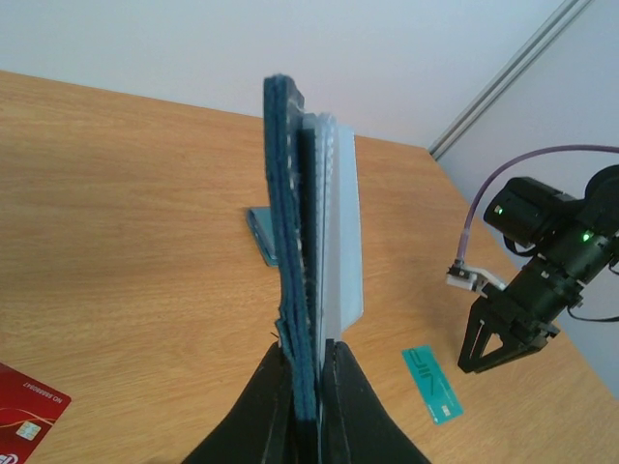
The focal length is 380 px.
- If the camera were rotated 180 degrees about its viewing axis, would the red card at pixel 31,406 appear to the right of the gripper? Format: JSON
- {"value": "yes"}
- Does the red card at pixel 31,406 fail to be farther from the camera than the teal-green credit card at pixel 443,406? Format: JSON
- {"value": "yes"}
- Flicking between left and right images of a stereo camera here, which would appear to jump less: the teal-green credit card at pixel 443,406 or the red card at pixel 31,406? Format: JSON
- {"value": "the teal-green credit card"}
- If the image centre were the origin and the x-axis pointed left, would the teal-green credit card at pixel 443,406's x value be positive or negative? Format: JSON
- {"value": "negative"}
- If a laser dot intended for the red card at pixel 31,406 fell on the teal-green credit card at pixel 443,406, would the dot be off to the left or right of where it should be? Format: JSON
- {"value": "right"}
